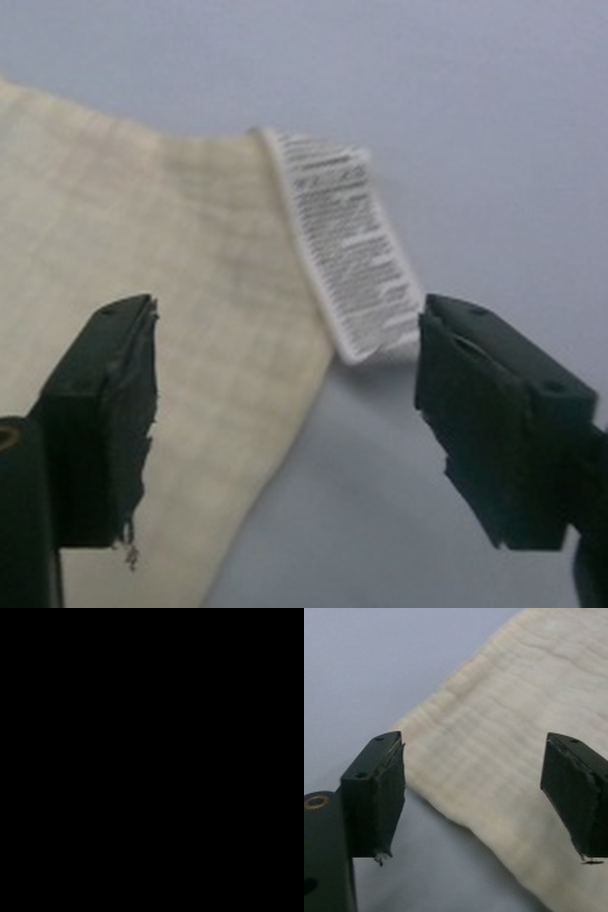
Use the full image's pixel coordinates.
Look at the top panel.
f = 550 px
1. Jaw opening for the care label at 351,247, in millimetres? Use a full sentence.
Measured across, the care label at 351,247 comes to 32 millimeters.
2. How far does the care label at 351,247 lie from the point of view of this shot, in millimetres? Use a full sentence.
In camera coordinates, the care label at 351,247 has a depth of 170 millimeters.
